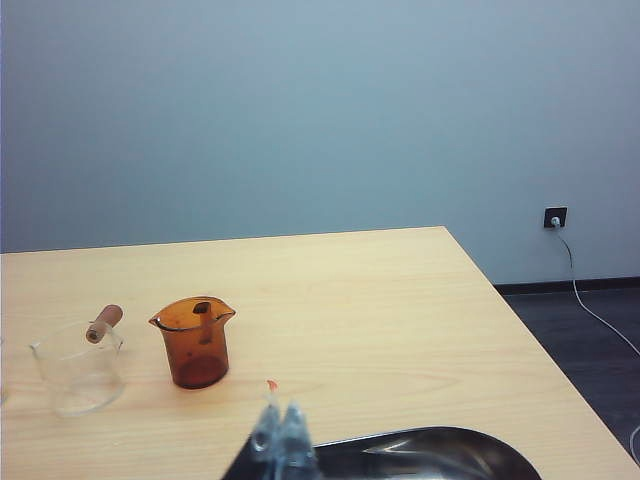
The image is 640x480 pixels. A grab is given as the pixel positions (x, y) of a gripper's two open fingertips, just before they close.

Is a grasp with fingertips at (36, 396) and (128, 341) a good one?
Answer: Yes

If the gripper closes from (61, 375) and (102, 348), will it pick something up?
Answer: No

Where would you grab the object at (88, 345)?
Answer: [[31, 373], [136, 350]]

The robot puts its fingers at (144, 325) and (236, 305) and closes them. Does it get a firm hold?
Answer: No

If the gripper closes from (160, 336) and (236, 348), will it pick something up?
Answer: Yes

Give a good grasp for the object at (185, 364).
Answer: [[143, 354], [246, 329]]

